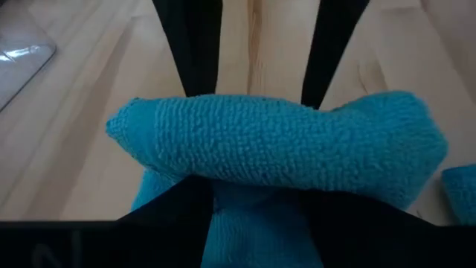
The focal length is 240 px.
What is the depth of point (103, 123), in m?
0.182
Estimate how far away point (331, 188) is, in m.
0.078
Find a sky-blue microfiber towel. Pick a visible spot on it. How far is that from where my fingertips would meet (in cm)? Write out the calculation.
Where the fingertips would meet: at (262, 178), depth ≈ 11.0 cm
Sky-blue microfiber towel: at (458, 177), depth ≈ 10.3 cm
Ahead = object depth − fingertip depth = 10.3 − 11.0 = -0.7 cm
Right of the fingertips ≈ 8.5 cm
Down from the fingertips ≈ -0.1 cm
Total distance = √(ahead² + right² + down²) = √((-0.7)² + 8.5² + (-0.1)²) = 8.5 cm
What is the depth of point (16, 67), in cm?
25.2
